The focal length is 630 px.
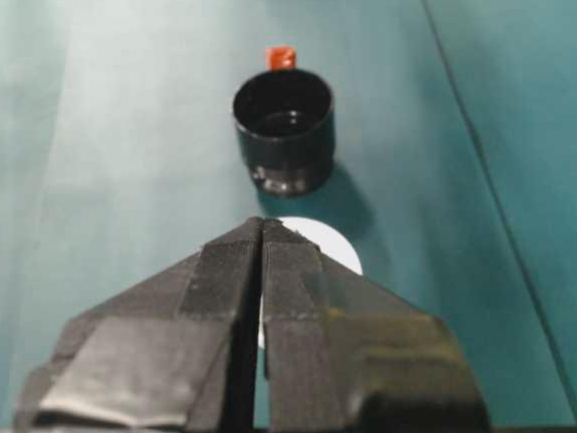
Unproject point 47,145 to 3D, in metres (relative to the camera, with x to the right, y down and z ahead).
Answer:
(-0.203, -0.060, 0.530)

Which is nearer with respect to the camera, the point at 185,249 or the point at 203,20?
the point at 185,249

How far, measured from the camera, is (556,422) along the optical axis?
1.129 ft

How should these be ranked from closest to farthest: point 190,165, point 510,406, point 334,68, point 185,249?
1. point 510,406
2. point 185,249
3. point 190,165
4. point 334,68

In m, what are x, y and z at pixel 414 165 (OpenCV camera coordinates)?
(0.095, -0.038, 0.475)

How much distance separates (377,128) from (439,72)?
0.09 m

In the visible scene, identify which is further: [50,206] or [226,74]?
[226,74]

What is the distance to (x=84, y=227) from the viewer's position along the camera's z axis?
46.9 centimetres

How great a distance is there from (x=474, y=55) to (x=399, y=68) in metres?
0.07

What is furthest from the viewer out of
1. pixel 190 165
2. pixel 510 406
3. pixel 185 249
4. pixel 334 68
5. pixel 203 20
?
pixel 203 20

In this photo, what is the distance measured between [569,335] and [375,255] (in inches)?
5.19

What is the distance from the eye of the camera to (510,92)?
51.5 cm

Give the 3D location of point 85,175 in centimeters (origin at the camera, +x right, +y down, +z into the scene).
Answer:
(-16.2, -3.2, 50.2)

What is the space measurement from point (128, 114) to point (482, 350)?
34.9 centimetres

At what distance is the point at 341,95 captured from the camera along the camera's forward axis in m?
0.53

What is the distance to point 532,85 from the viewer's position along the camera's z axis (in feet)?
1.70

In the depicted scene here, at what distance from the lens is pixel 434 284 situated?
0.41 m

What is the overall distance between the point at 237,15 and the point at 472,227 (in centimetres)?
32.9

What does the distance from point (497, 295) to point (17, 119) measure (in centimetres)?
42.7

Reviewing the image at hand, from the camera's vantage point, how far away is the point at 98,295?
1.405 feet

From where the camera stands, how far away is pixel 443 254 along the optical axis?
0.42 m

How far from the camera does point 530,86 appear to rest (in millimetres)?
518

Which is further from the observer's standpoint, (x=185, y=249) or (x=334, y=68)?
(x=334, y=68)
